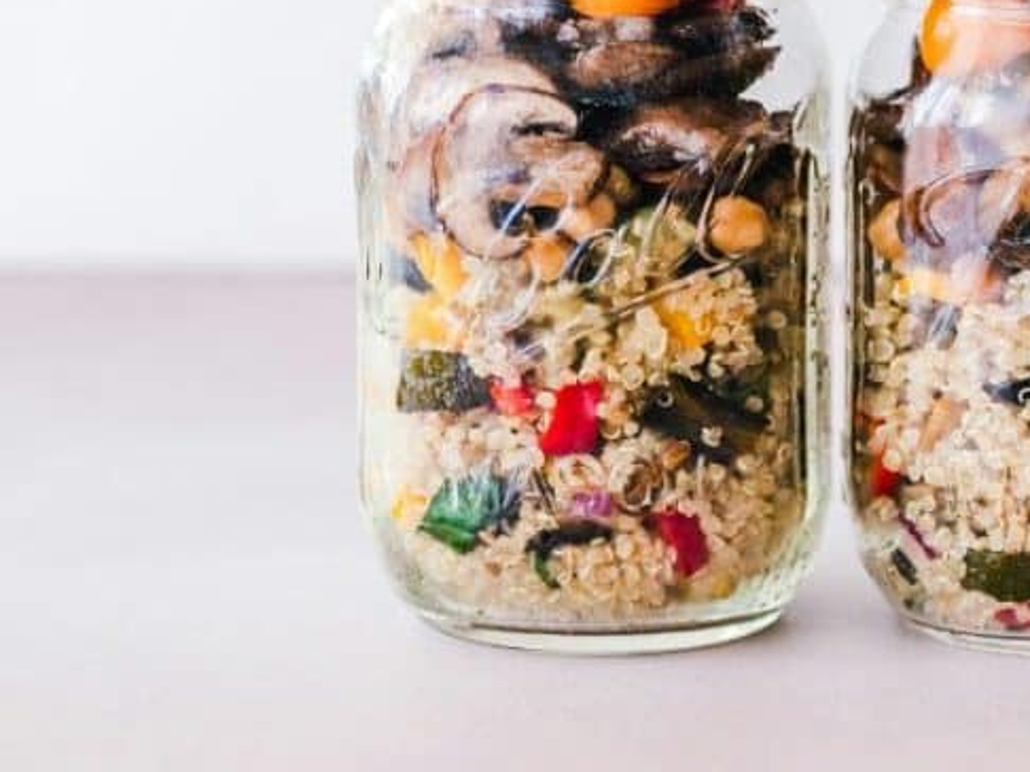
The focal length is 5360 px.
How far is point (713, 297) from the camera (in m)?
0.911
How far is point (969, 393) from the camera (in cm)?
90.9
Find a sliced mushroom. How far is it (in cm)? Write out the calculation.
Position in the image: (696, 141)
Endpoints: (607, 147), (785, 134)
Apparent size = sqrt((785 - 607)**2 + (147 - 134)**2) = 178 px
Physical size ~ 3.0 cm
Distance = focal length * physical size / apparent size = 5360 * 3.0 / 178 = 90.3 cm
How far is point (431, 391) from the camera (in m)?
0.916
